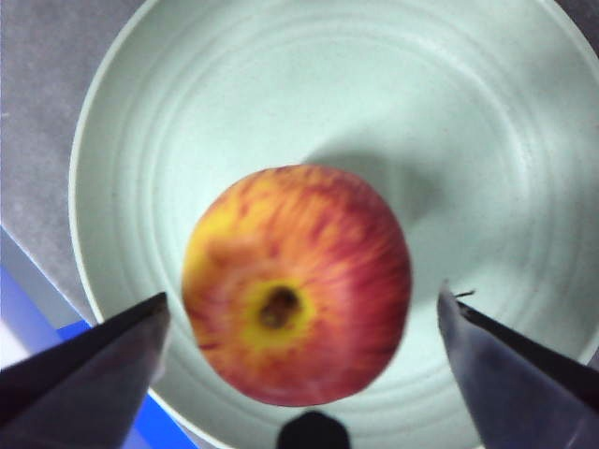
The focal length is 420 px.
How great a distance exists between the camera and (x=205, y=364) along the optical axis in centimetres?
18.1

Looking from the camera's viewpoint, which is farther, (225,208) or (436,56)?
(436,56)

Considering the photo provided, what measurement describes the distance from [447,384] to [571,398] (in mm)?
45

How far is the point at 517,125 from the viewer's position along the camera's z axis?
0.146 m

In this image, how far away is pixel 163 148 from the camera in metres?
0.172

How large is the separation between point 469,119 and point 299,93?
63 millimetres

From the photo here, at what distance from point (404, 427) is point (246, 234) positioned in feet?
0.359

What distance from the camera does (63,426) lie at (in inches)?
2.84

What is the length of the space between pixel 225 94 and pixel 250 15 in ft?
0.100

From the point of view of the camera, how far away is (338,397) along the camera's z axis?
0.114 meters

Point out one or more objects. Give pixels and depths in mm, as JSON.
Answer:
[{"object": "plate", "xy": [375, 113], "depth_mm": 157}, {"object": "apple", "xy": [298, 286], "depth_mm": 110}]

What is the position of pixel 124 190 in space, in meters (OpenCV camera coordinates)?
(-0.075, -0.014, 0.175)

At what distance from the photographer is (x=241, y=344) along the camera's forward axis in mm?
115

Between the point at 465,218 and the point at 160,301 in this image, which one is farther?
the point at 465,218

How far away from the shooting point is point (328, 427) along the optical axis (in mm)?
174

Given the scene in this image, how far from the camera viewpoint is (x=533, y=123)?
14.3 cm

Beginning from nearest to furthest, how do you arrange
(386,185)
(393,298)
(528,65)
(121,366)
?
1. (121,366)
2. (393,298)
3. (528,65)
4. (386,185)

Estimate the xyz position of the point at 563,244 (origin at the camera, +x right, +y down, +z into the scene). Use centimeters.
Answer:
(8.8, 0.7, 14.5)
